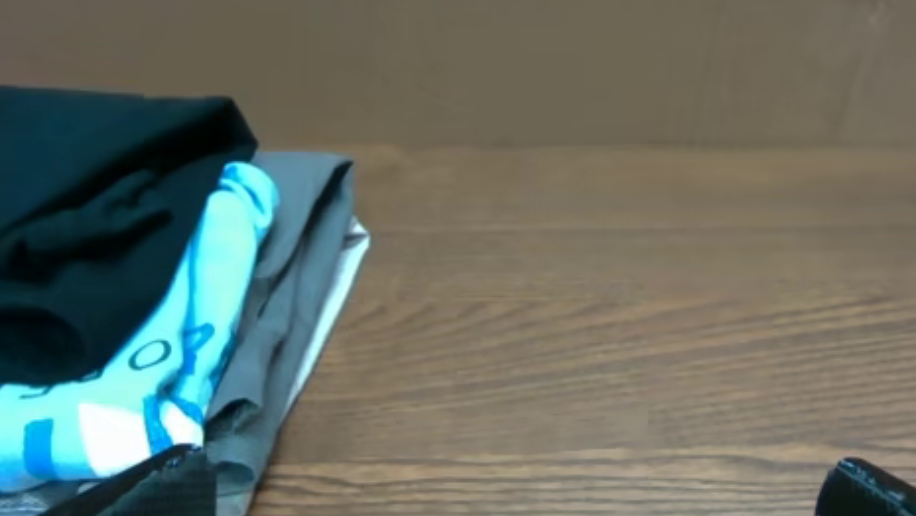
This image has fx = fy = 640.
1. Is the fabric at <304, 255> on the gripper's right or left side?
The fabric at <304, 255>? left.
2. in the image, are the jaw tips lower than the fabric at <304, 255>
Yes.
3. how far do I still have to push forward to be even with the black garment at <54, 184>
Around 18.0 centimeters to go.
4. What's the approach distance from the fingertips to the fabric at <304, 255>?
26.1 centimeters or so.
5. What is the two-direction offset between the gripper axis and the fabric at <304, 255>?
Move the gripper 12.6 centimeters to the left and 9.0 centimeters down.
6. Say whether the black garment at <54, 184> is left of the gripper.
yes
